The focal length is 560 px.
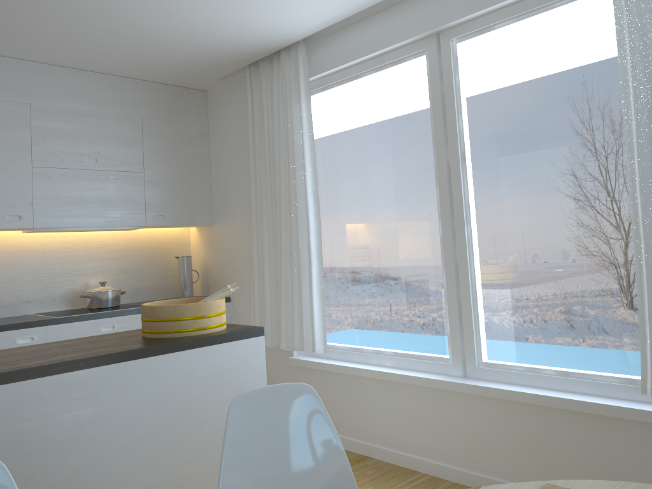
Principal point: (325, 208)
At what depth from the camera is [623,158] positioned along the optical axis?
251cm

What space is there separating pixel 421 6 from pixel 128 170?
8.10 feet

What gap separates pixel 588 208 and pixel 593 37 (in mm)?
791

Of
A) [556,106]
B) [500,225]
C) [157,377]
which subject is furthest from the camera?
[500,225]

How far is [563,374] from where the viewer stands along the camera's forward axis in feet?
8.79

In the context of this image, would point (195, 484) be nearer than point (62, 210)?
Yes

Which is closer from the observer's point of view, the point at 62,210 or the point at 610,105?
the point at 610,105

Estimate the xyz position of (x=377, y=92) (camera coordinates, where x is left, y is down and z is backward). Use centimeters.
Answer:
(-33, -74, -355)

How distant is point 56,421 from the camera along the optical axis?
193cm

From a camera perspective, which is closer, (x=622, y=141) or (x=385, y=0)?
(x=622, y=141)

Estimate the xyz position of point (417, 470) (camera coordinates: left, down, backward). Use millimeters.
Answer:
(-517, 1483, -3191)

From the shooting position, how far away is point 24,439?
1.85 meters

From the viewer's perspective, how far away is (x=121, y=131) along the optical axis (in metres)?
4.27

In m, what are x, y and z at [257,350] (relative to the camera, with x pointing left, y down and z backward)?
(0.31, 0.63, -2.52)

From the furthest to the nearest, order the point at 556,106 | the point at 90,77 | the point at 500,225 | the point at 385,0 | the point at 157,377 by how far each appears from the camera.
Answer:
the point at 90,77 > the point at 385,0 > the point at 500,225 > the point at 556,106 > the point at 157,377

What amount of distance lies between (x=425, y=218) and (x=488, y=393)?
3.33 ft

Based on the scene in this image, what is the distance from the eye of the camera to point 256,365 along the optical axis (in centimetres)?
251

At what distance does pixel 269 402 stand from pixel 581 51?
2.14 meters

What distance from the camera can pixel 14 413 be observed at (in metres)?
1.84

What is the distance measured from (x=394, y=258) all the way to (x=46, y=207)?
7.83 ft

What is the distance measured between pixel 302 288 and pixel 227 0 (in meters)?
1.85

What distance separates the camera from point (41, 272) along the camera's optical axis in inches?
164

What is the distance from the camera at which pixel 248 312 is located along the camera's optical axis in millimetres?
4382
